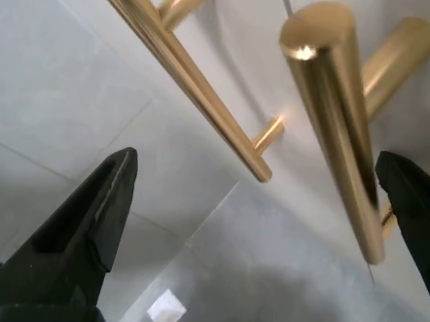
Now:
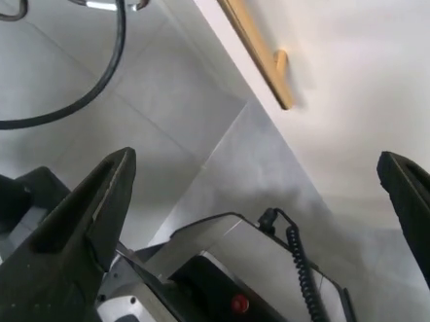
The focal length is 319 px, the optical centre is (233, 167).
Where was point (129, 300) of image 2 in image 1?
out of view
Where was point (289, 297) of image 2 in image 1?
out of view
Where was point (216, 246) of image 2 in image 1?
out of view
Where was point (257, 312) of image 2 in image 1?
out of view
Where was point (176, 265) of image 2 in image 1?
out of view
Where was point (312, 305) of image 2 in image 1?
out of view
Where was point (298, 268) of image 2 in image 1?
out of view
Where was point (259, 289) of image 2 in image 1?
out of view
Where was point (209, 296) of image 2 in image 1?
out of view
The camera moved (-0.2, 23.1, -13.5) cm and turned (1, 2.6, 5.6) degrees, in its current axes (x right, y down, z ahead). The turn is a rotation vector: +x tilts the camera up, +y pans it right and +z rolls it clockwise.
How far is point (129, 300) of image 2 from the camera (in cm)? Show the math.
Match in image 1: out of view, so can't triangulate
Depth by eye ≈ 45.4 cm
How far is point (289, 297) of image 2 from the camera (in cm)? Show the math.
Match in image 1: out of view, so can't triangulate
Depth by eye ≈ 63.8 cm
